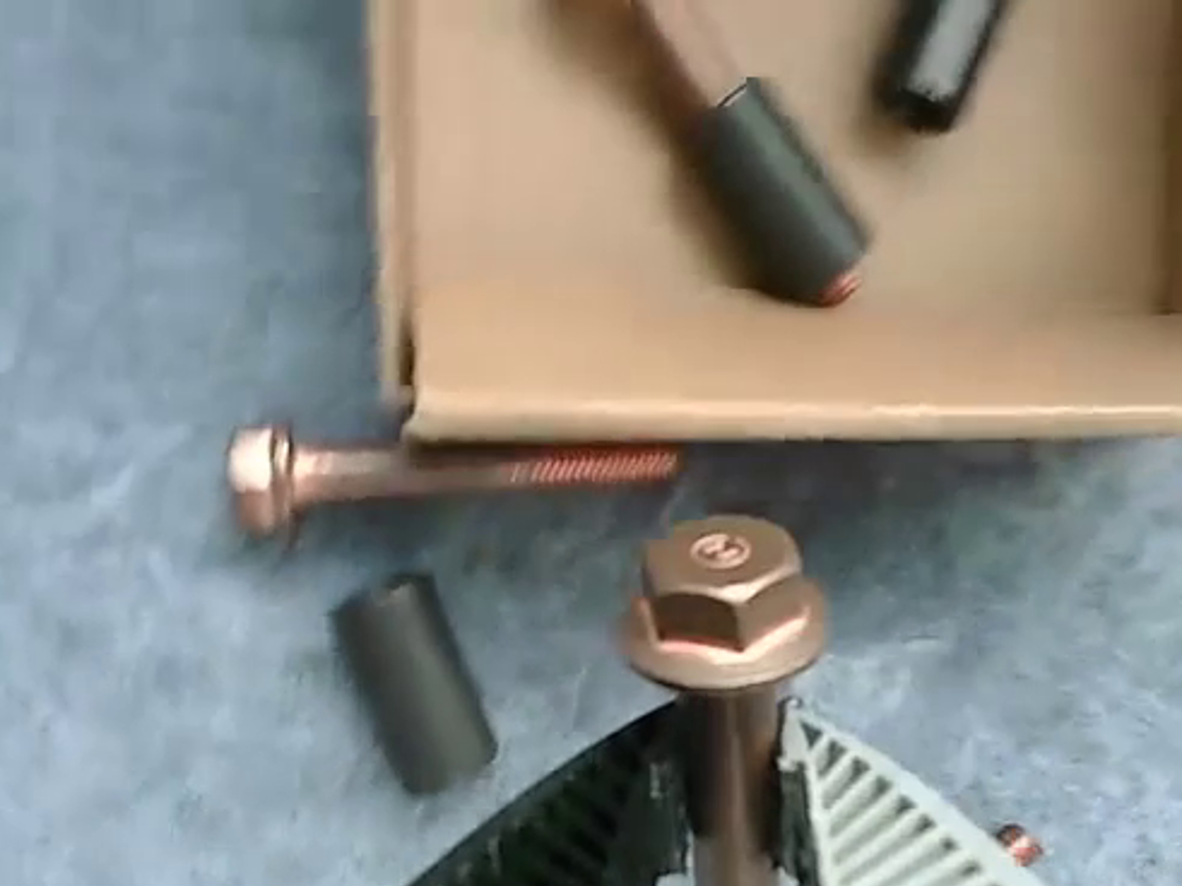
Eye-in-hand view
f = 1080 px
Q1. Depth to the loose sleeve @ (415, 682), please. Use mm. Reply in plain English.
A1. The range from the camera to the loose sleeve @ (415, 682) is 185mm.

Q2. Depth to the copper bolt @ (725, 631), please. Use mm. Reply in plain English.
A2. The range from the camera to the copper bolt @ (725, 631) is 105mm.

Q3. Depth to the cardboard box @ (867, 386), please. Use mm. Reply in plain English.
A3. The range from the camera to the cardboard box @ (867, 386) is 166mm.

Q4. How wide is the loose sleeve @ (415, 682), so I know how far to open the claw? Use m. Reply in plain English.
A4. The real-world width of the loose sleeve @ (415, 682) is close to 0.018m.

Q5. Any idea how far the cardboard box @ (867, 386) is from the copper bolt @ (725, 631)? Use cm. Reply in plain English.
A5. Going straight from the cardboard box @ (867, 386) to the copper bolt @ (725, 631) covers 7.4cm.

